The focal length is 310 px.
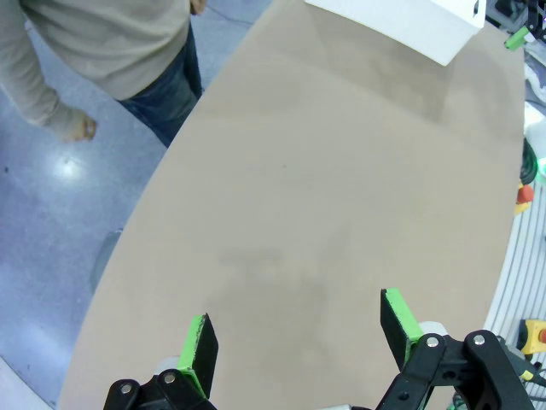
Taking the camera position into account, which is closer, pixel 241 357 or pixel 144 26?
pixel 241 357

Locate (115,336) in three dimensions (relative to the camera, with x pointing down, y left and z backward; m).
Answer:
(0.195, 0.246, -0.410)

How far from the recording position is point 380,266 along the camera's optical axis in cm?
43.6

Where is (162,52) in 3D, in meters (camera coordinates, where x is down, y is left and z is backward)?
(-0.334, 0.237, -0.570)

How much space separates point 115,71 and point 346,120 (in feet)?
1.519

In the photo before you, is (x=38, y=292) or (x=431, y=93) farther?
(x=38, y=292)

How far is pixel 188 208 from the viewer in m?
0.453

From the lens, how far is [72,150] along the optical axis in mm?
1480

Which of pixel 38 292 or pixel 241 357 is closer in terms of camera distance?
pixel 241 357

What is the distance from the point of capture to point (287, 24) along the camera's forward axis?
0.529 meters

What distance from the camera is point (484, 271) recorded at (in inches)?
17.04

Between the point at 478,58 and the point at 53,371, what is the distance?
7.253ft

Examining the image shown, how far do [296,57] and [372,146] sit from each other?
0.211 m

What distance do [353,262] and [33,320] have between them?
1791 millimetres

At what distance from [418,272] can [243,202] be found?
0.287 m

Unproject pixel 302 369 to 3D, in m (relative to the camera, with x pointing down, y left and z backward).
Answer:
(0.228, -0.041, -0.405)

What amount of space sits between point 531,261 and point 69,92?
233.4 centimetres

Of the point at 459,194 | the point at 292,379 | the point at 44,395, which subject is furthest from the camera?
the point at 44,395

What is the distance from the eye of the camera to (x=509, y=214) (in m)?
0.452

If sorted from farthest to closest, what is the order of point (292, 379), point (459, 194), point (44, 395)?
point (44, 395) → point (459, 194) → point (292, 379)

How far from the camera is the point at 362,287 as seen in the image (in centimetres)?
43.0

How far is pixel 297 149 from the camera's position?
473mm

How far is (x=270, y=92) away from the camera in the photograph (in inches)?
19.43
